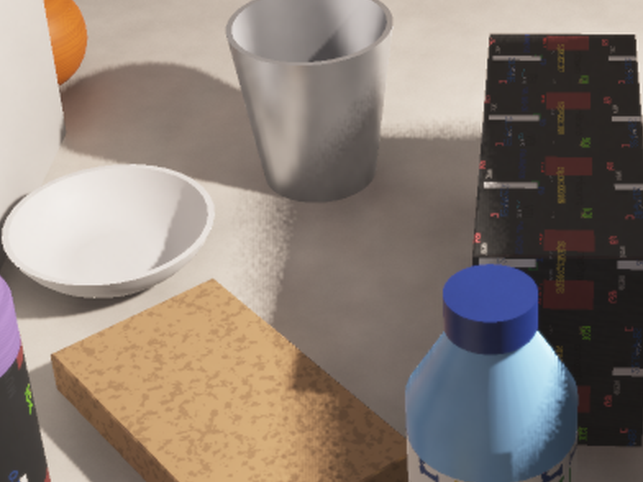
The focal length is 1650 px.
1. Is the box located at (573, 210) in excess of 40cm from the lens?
Yep.
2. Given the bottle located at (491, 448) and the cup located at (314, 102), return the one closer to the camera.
The bottle.
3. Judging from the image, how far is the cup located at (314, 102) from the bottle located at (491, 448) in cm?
28.5cm.
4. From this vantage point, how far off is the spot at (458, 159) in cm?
83.5cm.
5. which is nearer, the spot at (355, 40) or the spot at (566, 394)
The spot at (566, 394).
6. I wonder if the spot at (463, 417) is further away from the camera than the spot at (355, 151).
Nope.
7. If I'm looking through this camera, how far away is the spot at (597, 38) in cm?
73.7cm.
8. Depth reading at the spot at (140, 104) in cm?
90.0cm.
